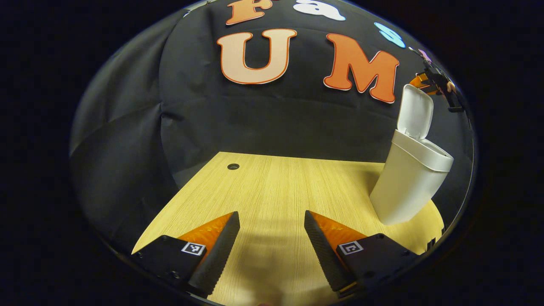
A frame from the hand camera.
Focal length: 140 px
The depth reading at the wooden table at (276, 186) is forty-six centimetres.
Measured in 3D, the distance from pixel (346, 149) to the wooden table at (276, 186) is thirty-nine centimetres.
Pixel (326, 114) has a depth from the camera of forty-nine centimetres.
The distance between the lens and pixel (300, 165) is fifty-eight centimetres.
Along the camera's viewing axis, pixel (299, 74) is forty centimetres out.
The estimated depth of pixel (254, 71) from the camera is forty centimetres.
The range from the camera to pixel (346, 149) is fifty-eight centimetres.
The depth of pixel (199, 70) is thirty-eight centimetres.
